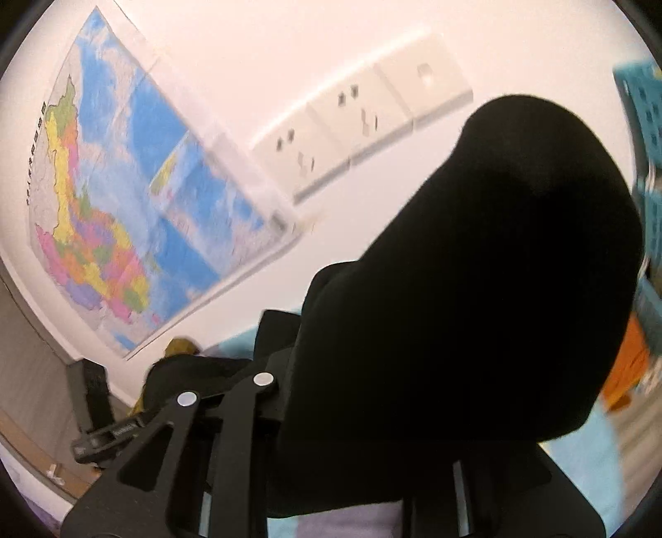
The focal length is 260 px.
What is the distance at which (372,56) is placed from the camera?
0.19m

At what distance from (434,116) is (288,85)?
0.16m

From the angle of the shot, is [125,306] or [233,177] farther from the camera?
[125,306]

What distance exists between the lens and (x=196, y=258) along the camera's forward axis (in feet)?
1.22

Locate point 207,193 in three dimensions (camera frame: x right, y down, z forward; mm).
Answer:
(-166, -98, 305)

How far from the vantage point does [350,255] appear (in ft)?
1.14

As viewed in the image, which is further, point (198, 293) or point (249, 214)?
point (198, 293)

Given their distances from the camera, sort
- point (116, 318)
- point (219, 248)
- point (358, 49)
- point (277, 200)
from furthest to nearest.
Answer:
point (116, 318)
point (219, 248)
point (277, 200)
point (358, 49)

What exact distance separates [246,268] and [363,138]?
0.25 meters

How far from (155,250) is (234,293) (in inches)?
6.47

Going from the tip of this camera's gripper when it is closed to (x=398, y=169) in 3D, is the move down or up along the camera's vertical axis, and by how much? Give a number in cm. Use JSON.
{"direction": "up", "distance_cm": 14.8}

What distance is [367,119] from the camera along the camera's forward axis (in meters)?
0.24

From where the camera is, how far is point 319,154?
10.49 inches

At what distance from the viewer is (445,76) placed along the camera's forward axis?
0.640ft

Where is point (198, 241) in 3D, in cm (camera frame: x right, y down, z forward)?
(-20.3, -3.9, 35.0)

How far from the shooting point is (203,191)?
303 mm

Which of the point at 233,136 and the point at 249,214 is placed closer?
the point at 233,136

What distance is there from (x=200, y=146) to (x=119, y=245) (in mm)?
284

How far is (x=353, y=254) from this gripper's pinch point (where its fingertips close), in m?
0.23

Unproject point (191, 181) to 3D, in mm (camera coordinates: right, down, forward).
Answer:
(-189, -115, 295)

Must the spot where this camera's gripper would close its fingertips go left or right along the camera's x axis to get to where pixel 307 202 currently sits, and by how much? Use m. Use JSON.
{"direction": "left", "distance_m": 0.031}

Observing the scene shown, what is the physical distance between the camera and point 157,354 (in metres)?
0.59

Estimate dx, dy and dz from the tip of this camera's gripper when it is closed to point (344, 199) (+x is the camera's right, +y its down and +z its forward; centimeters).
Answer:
(1.4, -11.8, 17.1)

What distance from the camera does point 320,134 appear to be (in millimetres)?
252

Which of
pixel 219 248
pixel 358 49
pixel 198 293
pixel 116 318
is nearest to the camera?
pixel 358 49

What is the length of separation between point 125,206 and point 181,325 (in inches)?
11.24

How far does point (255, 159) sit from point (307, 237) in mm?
121
